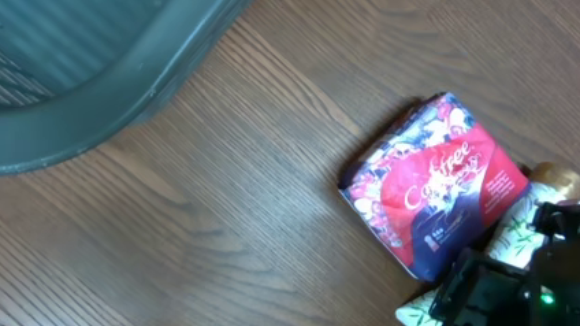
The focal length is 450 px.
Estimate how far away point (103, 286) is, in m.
0.407
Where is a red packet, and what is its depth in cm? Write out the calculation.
Position in the image: (435, 182)
Edge pixels: (378, 239), (487, 133)
Size in the image = √((487 - 378)² + (239 - 133)²) = 152 px
Physical size ≈ 13.4 cm
Distance = focal length · physical size / size in the image = 450 · 13.4 / 152 = 39.7 cm
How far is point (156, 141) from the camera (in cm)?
40.7
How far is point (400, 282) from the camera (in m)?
0.440
